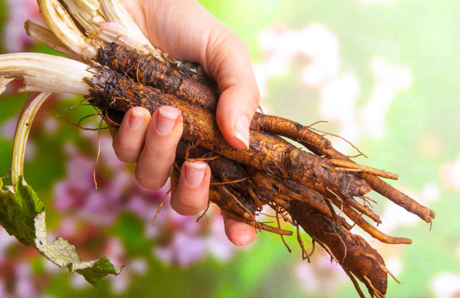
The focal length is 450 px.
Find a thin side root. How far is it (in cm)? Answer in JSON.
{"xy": [362, 168], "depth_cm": 21.3}
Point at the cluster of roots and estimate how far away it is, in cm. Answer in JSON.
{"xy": [262, 164], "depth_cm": 22.3}
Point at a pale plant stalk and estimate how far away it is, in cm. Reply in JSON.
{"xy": [24, 133], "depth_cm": 23.7}
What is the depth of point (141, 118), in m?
0.214
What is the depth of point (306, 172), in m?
0.216
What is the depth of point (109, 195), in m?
0.298
